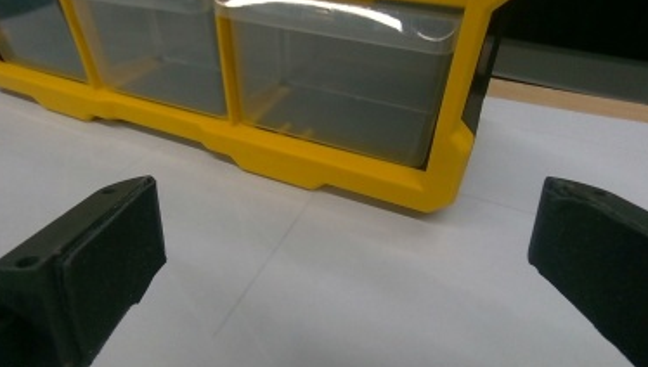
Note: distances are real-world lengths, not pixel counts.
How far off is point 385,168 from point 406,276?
56 mm

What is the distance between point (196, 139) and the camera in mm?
245

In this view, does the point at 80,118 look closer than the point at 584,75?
Yes

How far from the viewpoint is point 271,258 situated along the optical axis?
0.603 feet

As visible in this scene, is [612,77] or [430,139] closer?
[430,139]

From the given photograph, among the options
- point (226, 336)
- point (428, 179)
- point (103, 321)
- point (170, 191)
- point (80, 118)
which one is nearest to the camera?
point (103, 321)

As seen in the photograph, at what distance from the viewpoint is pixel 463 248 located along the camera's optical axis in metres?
0.191

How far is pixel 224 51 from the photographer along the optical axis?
20.1 cm

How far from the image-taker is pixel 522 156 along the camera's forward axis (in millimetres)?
255

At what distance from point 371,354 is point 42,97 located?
0.307 meters

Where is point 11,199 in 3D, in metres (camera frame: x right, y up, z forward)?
(-0.182, -0.010, 0.213)

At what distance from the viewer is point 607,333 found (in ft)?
0.249

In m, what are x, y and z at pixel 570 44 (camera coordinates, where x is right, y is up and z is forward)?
(0.783, 0.443, 1.202)

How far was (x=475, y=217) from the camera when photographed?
0.209m

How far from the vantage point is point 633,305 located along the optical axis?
0.071 metres

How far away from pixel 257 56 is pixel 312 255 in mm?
109

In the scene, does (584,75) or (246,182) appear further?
(584,75)

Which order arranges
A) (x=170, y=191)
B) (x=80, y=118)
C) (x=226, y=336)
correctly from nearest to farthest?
(x=226, y=336)
(x=170, y=191)
(x=80, y=118)

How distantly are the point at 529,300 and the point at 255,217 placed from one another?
138 mm

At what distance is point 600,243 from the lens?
7.6cm

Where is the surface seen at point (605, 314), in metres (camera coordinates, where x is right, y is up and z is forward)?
(0.056, -0.026, 0.076)

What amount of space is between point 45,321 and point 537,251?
99 mm

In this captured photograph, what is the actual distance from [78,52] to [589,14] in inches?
54.21
